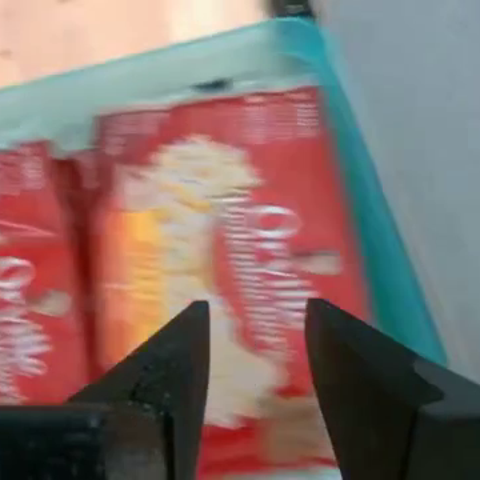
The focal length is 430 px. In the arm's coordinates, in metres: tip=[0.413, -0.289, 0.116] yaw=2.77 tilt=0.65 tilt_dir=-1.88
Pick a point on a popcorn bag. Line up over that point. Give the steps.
Popcorn bag: at (222, 227)
Going straight down, the gripper lands at: (249, 333)
Gap right in the picture ~ -0.011 m
Gap up in the picture ~ 0.041 m
Picture right, in the arm's axes = (cos(yaw), sin(yaw)) = (cos(2.77), sin(2.77)) = (-0.932, 0.363)
Picture up, in the arm's axes = (-sin(yaw), cos(yaw)) = (-0.363, -0.932)
Move = gap right * picture right + gap up * picture up = -0.011 * (-0.932, 0.363) + 0.041 * (-0.363, -0.932) = (-0.005, -0.042) m
Goal = tip + move = (0.413, -0.289) + (-0.005, -0.042) = (0.408, -0.331) m
Length of the move = sqrt((-0.005)**2 + (-0.042)**2) = 0.042 m
Lined up to begin with (within 0.02 m)? 0.042 >= 0.02, so no
